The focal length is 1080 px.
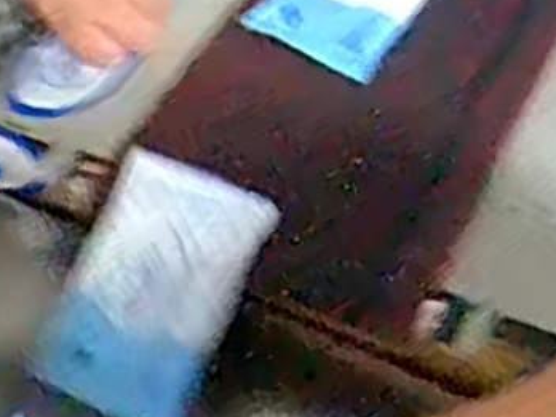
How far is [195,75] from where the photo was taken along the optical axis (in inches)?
28.46

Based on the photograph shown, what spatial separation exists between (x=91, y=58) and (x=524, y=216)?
0.293 metres

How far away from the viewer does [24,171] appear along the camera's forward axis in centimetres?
72.3

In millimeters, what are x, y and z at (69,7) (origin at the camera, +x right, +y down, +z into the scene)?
(-130, -126, 685)

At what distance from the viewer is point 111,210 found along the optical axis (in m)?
0.619

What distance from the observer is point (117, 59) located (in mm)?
698

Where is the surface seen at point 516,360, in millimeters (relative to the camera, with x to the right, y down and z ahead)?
(128, 82, 571)

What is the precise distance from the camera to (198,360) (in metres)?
0.593

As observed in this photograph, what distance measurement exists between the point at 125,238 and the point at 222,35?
0.568 ft

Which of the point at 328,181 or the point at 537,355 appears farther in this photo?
the point at 328,181

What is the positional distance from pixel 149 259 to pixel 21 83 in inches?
7.06

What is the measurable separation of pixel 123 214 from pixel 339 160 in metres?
0.162

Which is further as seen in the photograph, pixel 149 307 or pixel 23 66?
pixel 23 66

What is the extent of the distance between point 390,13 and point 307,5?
0.057 meters

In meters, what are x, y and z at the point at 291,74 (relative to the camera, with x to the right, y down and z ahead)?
(0.009, -0.088, 0.706)

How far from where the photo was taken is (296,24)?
71.4 centimetres

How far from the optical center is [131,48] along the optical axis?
0.701 m

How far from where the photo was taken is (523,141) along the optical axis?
63.1cm

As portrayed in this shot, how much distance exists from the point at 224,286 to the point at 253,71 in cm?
17.7

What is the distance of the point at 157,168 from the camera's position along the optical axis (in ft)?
2.027

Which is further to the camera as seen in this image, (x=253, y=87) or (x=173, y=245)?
(x=253, y=87)
